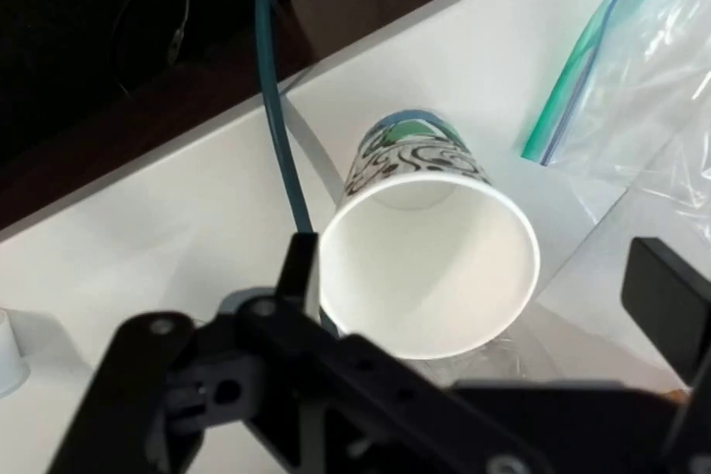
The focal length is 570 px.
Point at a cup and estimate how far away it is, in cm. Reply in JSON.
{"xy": [430, 247], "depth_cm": 29.6}
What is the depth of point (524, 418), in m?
0.088
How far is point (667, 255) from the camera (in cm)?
14.2
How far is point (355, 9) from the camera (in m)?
1.095
